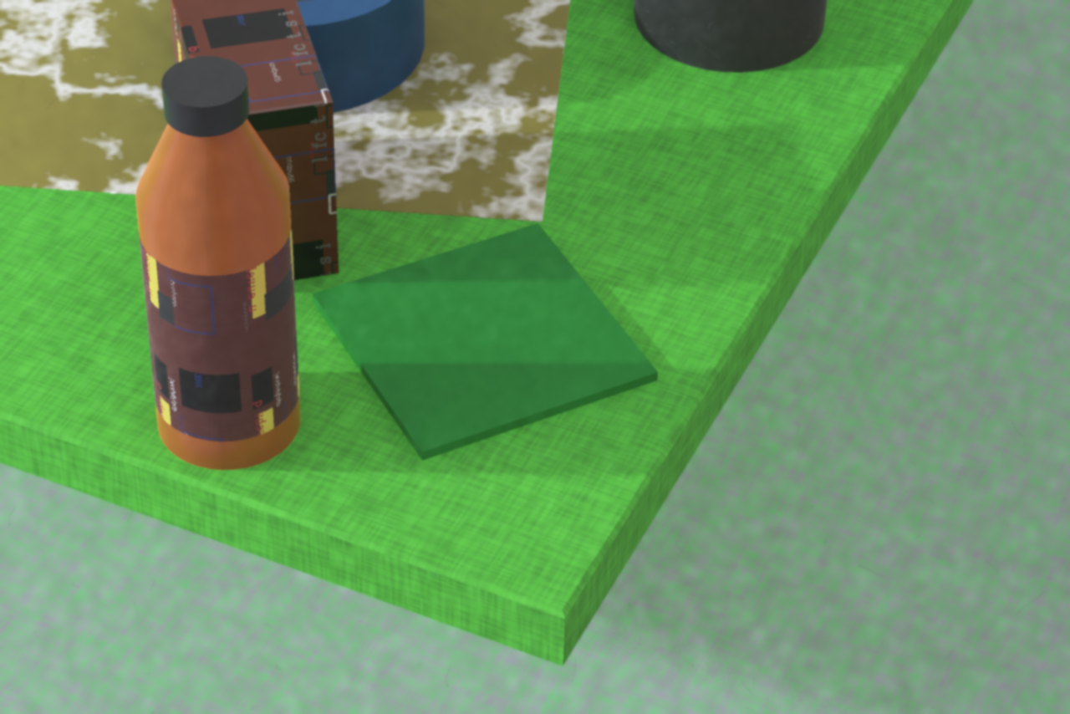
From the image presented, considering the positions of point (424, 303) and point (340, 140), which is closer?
point (424, 303)

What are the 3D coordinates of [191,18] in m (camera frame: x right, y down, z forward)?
(-0.138, -0.136, 1.147)

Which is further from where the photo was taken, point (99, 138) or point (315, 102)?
point (99, 138)

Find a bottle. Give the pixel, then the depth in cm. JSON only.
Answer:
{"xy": [218, 275], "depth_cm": 101.8}

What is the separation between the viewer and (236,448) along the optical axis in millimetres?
1075

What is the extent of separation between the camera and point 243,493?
1.07 metres

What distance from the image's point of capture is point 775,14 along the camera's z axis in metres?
1.26

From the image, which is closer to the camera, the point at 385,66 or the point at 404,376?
the point at 404,376

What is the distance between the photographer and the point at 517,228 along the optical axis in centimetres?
119.3

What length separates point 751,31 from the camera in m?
1.26

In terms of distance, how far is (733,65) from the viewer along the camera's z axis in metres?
1.27

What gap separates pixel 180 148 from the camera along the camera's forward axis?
1.00 metres

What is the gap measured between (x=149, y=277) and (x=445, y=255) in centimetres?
17.2

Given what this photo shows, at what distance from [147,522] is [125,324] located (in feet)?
2.57

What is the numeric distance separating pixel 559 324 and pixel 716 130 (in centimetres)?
15.2

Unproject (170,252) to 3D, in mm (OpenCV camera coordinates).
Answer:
(-130, -37, 1015)

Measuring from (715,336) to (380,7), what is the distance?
21.5cm

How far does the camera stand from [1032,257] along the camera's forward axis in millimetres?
2133
